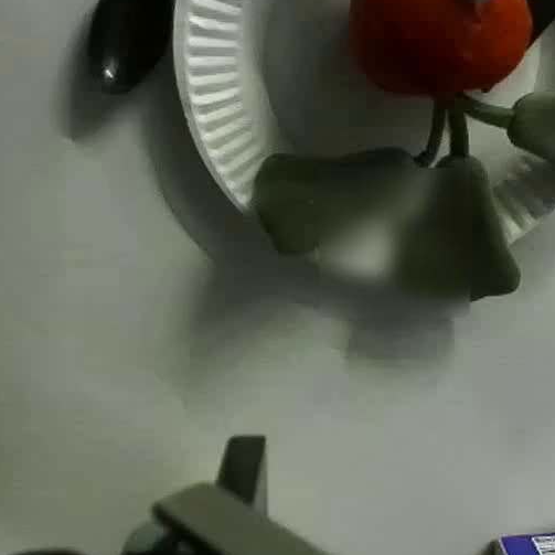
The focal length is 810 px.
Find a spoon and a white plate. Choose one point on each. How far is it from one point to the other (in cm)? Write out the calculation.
Spoon: at (132, 23), depth ≈ 38.7 cm
White plate: at (279, 95), depth ≈ 41.6 cm
Difference across the image ≈ 7.3 cm
Depth difference = 41.6 - 38.7 = 2.9 cm
Total distance = √(difference across the image² + depth difference²) = √(7.3² + 2.9²) = 7.9 cm
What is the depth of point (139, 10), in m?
0.39
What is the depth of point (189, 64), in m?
0.39
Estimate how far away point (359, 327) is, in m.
0.48
